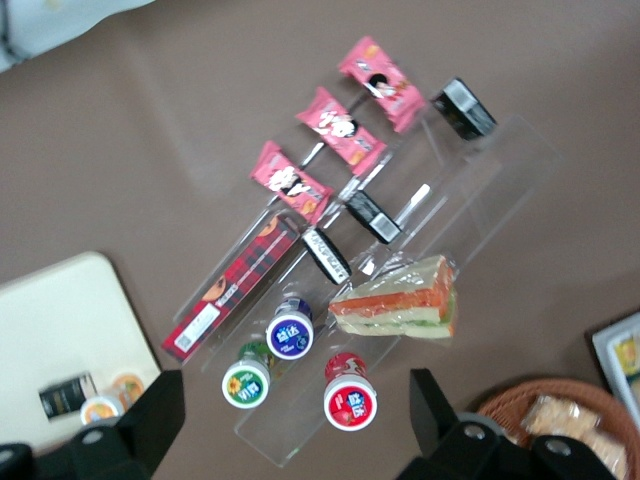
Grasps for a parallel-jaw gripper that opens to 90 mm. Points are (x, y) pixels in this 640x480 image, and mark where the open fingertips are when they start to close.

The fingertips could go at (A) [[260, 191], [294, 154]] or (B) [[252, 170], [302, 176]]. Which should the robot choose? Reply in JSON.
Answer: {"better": "A", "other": "finger_hits_object"}

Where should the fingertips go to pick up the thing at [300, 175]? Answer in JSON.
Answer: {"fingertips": [[267, 193], [294, 158]]}

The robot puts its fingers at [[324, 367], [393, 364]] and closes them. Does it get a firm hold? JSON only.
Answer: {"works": false, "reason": "slips"}

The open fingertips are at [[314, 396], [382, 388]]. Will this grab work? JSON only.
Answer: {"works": true}

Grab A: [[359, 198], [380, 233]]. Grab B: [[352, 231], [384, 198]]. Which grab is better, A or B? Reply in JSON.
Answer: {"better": "B", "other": "too_narrow"}

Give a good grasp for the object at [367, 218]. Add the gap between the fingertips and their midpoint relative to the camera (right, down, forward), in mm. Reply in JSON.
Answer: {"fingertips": [[355, 231], [383, 200]], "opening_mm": 52, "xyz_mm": [57, -31, 490]}

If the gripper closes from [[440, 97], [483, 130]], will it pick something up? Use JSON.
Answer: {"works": false, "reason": "too_narrow"}

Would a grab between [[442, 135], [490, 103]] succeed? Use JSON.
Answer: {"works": true}

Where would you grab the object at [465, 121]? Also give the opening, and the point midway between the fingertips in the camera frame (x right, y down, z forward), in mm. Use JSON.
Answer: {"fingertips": [[440, 84], [483, 142]], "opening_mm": 90, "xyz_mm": [170, -157, 476]}

